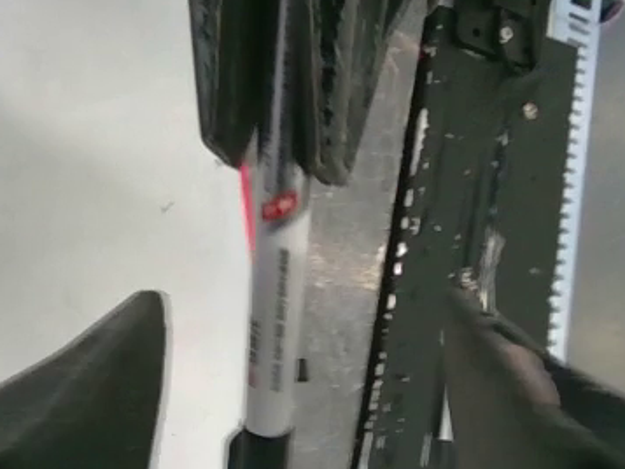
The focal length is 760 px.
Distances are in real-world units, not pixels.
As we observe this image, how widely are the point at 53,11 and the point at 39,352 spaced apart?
14.0cm

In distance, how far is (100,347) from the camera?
4.30 inches

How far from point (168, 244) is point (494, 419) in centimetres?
25.4

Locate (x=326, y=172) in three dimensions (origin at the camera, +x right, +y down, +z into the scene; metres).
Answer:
(0.002, -0.010, 0.122)

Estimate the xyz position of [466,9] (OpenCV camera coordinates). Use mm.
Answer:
(104, -152, 506)

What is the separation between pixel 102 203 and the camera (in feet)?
1.008

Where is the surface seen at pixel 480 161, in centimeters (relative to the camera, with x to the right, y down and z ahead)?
(11.1, -4.8, 50.0)

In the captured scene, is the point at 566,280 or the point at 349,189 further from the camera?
the point at 566,280

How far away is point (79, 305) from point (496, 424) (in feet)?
0.712

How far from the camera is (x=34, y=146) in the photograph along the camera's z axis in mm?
284

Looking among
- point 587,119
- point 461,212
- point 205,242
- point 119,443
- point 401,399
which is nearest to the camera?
point 119,443

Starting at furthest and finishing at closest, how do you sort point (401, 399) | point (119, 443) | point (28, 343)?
point (401, 399)
point (28, 343)
point (119, 443)

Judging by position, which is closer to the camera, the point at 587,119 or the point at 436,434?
the point at 436,434

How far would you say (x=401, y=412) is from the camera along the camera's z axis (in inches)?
17.82

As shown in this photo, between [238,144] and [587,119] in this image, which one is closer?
[238,144]

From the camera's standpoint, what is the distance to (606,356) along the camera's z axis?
1.659 ft

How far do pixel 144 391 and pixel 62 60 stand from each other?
0.714 feet

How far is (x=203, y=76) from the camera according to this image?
11.7cm

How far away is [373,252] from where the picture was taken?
464 mm

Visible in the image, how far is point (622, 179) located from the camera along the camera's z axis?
1.757 feet

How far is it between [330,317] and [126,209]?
0.168 meters

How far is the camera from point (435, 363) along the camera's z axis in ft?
1.527

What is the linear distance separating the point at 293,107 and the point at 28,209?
7.37 inches
